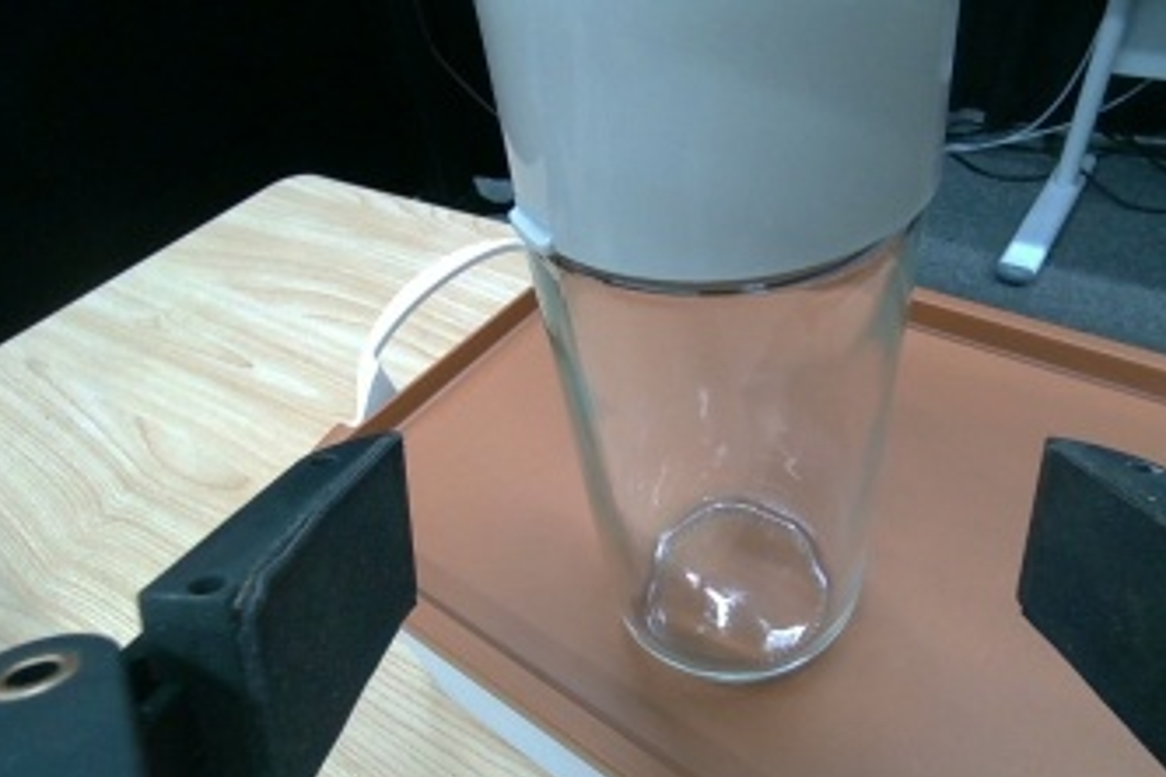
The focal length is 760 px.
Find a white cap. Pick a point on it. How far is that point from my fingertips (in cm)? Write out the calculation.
Where the fingertips would meet: pixel (710, 463), depth ≈ 11.2 cm
White cap: pixel (726, 124), depth ≈ 8.3 cm
Ahead = object depth − fingertip depth = 8.3 − 11.2 = -2.9 cm
Right of the fingertips ≈ 0.0 cm
Down from the fingertips ≈ -3.9 cm
Distance = √(ahead² + right² + down²) = √((-2.9)² + 0.0² + (-3.9)²) = 4.9 cm
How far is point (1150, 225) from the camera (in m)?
1.464
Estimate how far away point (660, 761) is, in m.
0.156
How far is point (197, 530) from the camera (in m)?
0.347
